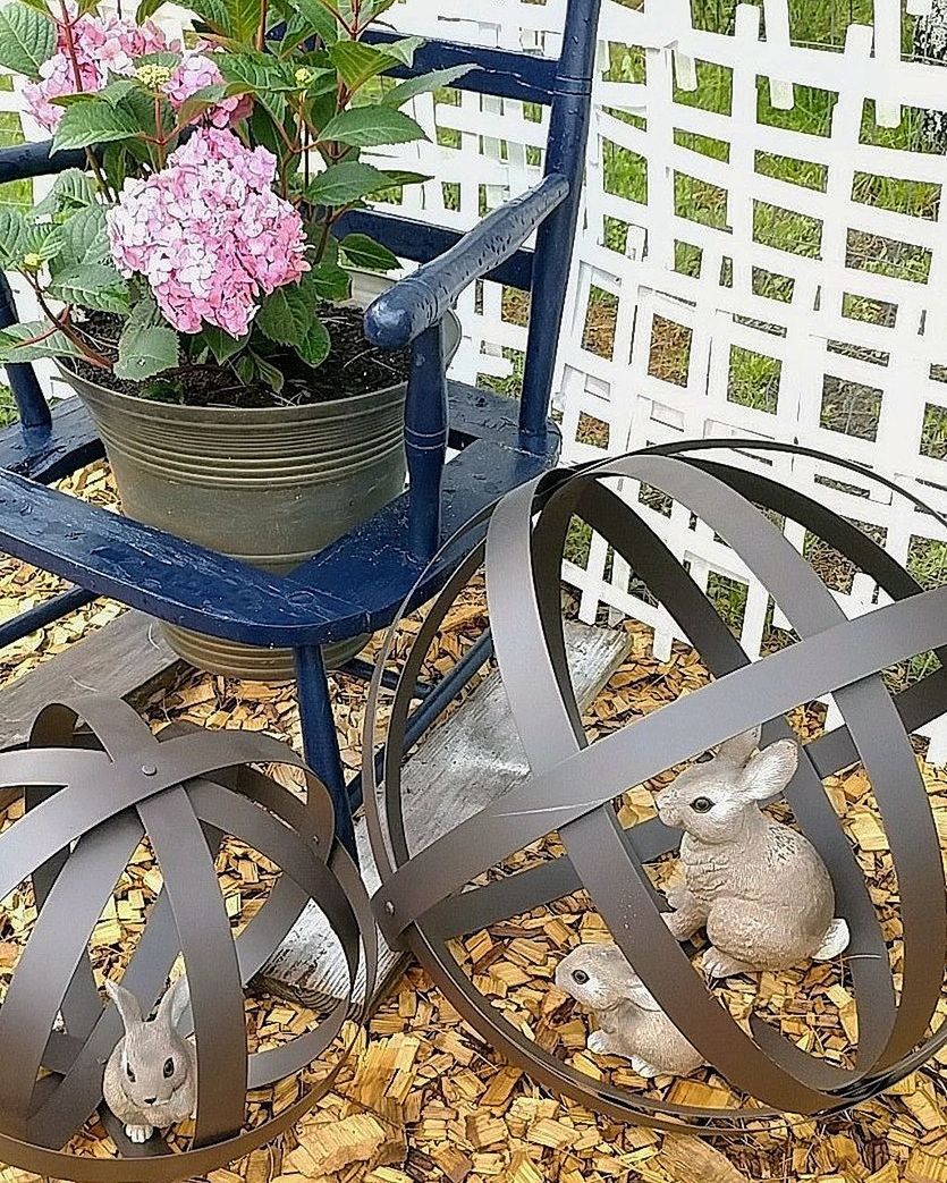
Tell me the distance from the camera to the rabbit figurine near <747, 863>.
The rabbit figurine near <747, 863> sits about 1.63 m away.
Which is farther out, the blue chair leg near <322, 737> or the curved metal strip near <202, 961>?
Farther: the blue chair leg
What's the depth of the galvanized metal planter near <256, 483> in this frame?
1.72 m or so.
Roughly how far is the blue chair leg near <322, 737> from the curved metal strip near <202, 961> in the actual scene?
approx 0.31 m
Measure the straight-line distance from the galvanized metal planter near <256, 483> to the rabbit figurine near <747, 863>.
~0.53 m
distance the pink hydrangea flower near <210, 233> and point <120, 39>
About 0.22 m apart.
